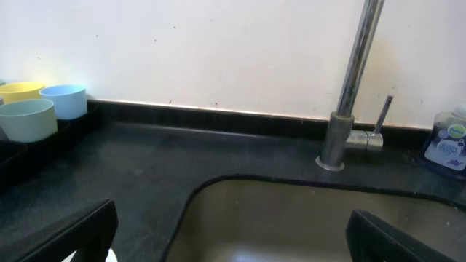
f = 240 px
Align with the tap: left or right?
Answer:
Right.
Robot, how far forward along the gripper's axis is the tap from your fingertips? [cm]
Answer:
Roughly 27.6 cm ahead of the tips.
